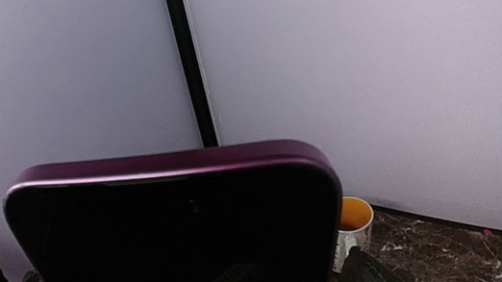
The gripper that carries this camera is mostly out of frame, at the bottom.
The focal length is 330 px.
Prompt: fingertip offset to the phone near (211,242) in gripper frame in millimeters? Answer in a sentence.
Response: The displacement from the fingertips to the phone in the end-effector frame is 0 millimeters to the left, 36 millimeters up and 17 millimeters back.

